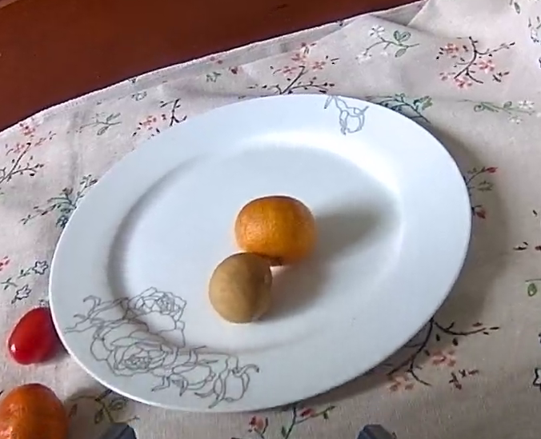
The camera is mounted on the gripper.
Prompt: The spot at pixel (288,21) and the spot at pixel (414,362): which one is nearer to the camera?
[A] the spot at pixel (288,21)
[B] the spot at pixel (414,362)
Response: [B]

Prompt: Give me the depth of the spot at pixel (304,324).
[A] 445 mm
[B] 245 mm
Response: [B]

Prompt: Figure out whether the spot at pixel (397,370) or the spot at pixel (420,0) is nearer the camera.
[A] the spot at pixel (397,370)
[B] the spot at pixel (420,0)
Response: [A]

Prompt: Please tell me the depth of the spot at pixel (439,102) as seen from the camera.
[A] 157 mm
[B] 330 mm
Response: [B]

